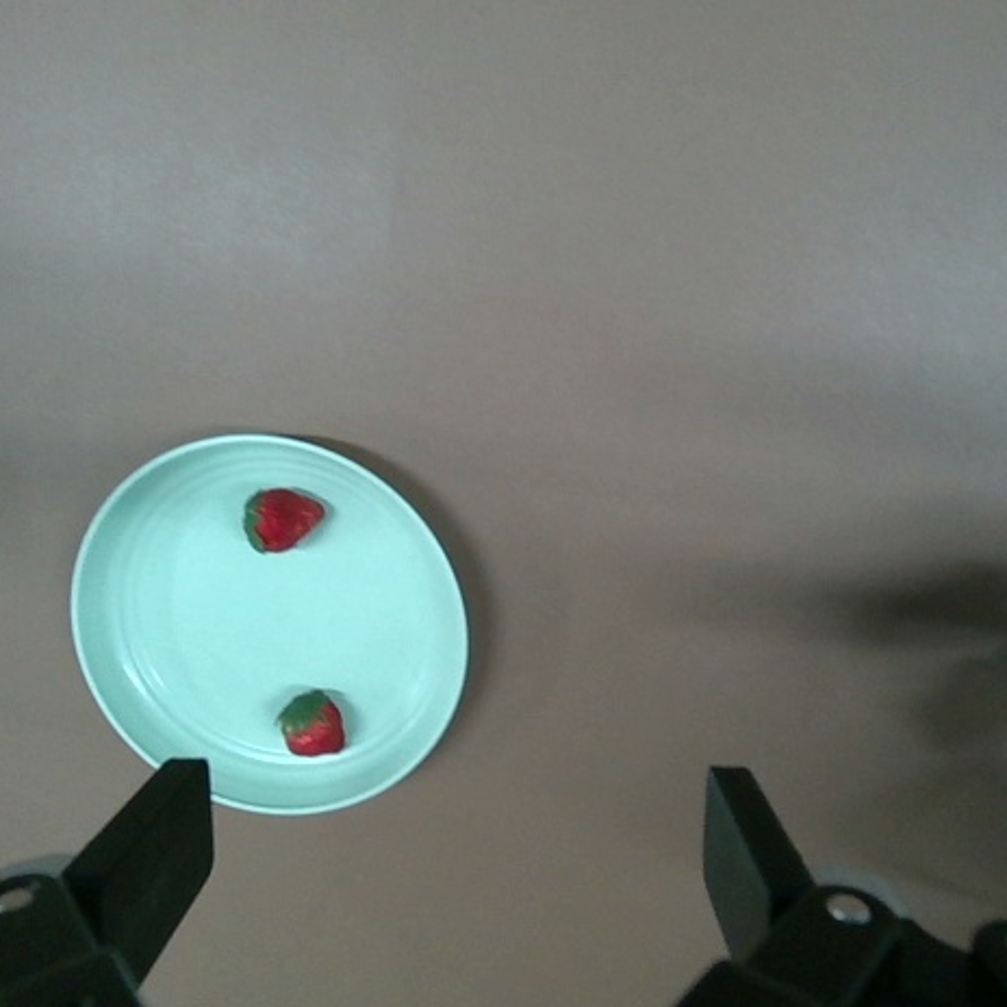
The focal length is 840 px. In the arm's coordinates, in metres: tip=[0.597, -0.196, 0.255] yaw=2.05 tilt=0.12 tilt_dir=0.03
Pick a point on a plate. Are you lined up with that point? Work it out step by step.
Plate: pixel (200, 639)
Going straight down, the gripper lands at: (519, 519)
Error right in the picture ≈ -0.167 m
Error up in the picture ≈ -0.064 m
Picture right, in the arm's axes = (cos(yaw), sin(yaw)) = (cos(2.05), sin(2.05)) = (-0.461, 0.887)
Picture up, in the arm's axes = (-sin(yaw), cos(yaw)) = (-0.887, -0.461)
Move = error right × picture right + error up × picture up = -0.167 × (-0.461, 0.887) + (-0.064) × (-0.887, -0.461) = (0.134, -0.119) m
New position = tip + move = (0.597, -0.196) + (0.134, -0.119) = (0.731, -0.315) m
Distance to move = √(0.134² + (-0.119)²) = 0.179 m
Lined up (within 0.02 m)? 0.179 ≥ 0.02, so no
